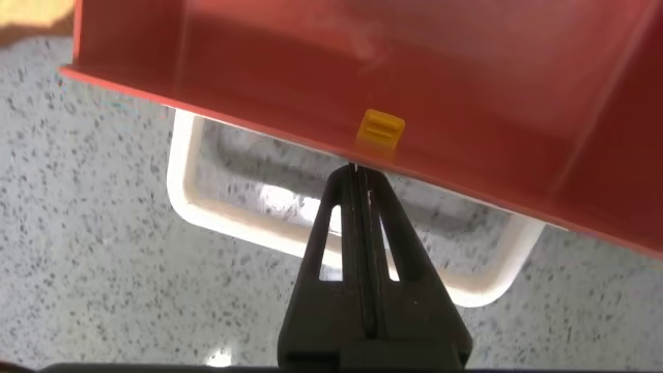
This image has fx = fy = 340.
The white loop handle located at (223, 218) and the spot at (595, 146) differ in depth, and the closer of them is the spot at (595, 146).
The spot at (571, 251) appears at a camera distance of 7.1 inches.
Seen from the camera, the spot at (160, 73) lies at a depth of 5.6 inches.
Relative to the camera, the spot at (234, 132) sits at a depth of 6.8 inches.
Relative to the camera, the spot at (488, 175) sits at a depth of 5.9 inches.
